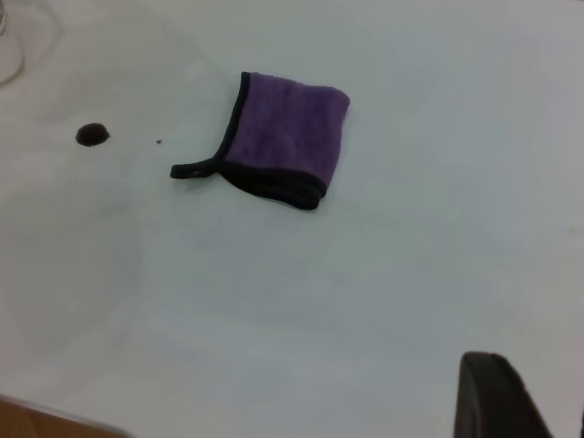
**Can you tell how far the spot at (96, 365) is from the camera? A rough figure will do. Write numbers in words.**
forty-seven centimetres

**Tell me the distance between the stain near (92, 134) and the rag near (283, 137). A rough figure will do. Write numbers in words.**
seventeen centimetres

**How far off is the rag near (283, 137) from whoever took this picture? A rough figure will do. Write numbers in words.**
fifty-seven centimetres

**Next, the distance between the spot at (1, 73) and the spot at (161, 212). A rough figure will do. Write numbers in words.**
twenty centimetres

